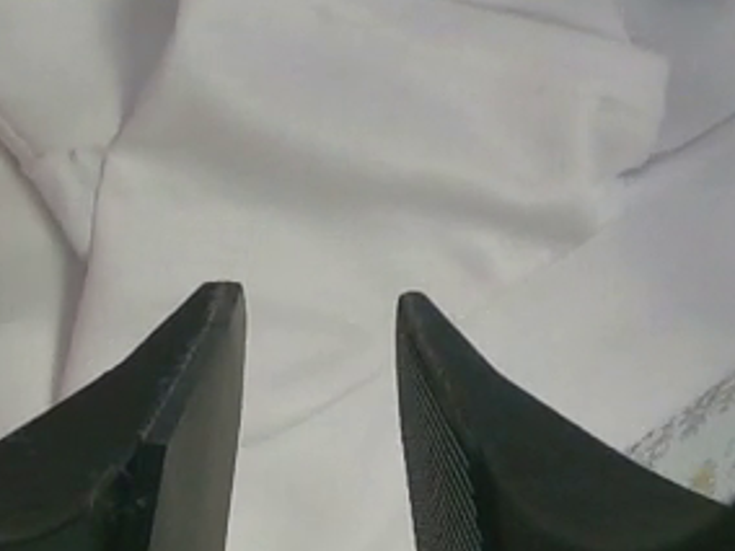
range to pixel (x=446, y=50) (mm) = 273
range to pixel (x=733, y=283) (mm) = 399
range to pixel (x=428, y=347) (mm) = 117
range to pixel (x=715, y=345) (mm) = 399
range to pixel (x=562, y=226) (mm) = 301
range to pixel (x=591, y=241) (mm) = 334
